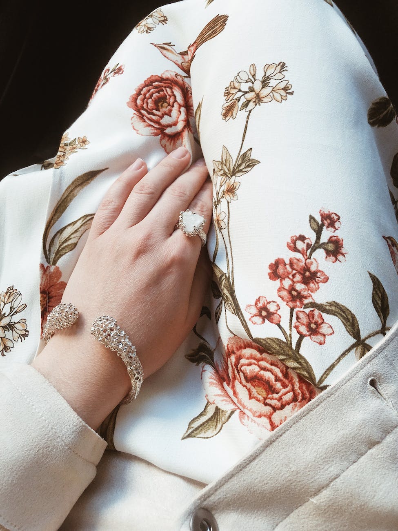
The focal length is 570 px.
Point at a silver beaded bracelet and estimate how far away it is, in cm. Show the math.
Pixel: (102, 335)
Edge pixels: (53, 308), (143, 371)
Apparent size = √((143 - 53)² + (371 - 308)²) = 110 px
Real size ≈ 5.9 cm
Depth = focal length × real size / apparent size = 570 × 5.9 / 110 = 30.6 cm
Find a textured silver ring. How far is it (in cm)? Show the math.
Pixel: (192, 224)
Edge pixels: (181, 212), (206, 240)
Apparent size = √((206 - 181)² + (240 - 212)²) = 38 px
Real size ≈ 2.3 cm
Depth = focal length × real size / apparent size = 570 × 2.3 / 38 = 34.5 cm
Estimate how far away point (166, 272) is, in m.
0.33
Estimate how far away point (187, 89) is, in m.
0.37
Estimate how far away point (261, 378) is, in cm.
29.5
